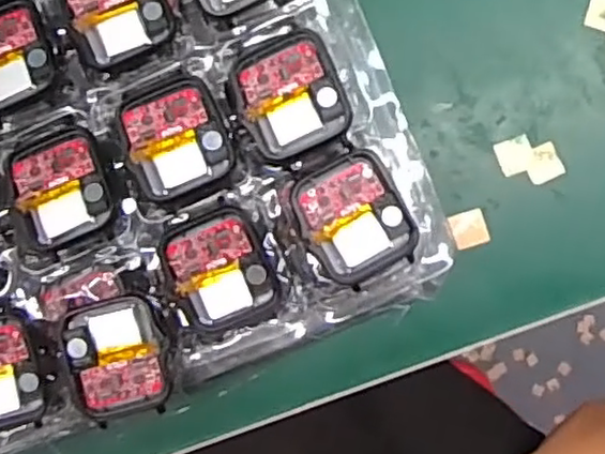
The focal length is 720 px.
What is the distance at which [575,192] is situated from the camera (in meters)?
0.326

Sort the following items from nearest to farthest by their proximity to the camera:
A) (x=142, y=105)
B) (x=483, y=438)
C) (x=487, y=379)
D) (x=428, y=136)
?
(x=142, y=105) → (x=428, y=136) → (x=483, y=438) → (x=487, y=379)

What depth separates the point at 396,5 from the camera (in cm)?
32.9

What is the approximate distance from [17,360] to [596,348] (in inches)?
35.93

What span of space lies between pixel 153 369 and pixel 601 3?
0.818 feet

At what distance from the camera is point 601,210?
1.071 ft

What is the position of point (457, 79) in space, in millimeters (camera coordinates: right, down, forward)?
(69, -66, 326)

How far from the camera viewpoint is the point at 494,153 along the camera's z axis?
324mm

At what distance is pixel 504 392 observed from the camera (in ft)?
3.320

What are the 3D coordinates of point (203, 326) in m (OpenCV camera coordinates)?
(-0.037, 0.037, 0.269)

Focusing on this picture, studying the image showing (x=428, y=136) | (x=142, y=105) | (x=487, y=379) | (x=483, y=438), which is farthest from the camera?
(x=487, y=379)

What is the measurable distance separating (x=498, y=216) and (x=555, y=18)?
0.093m

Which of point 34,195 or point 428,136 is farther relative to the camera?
point 428,136

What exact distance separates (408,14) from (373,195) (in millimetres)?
108

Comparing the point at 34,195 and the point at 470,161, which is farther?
the point at 470,161

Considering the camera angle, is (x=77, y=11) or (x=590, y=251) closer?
(x=77, y=11)

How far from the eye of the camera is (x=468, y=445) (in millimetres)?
477

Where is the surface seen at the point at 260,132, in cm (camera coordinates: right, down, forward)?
(-1.5, -3.5, 26.7)

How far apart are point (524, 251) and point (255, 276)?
133 mm

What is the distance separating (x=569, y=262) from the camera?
330mm

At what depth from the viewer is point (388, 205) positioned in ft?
0.867

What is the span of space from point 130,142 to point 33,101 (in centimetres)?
4.2

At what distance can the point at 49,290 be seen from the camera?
0.277 m
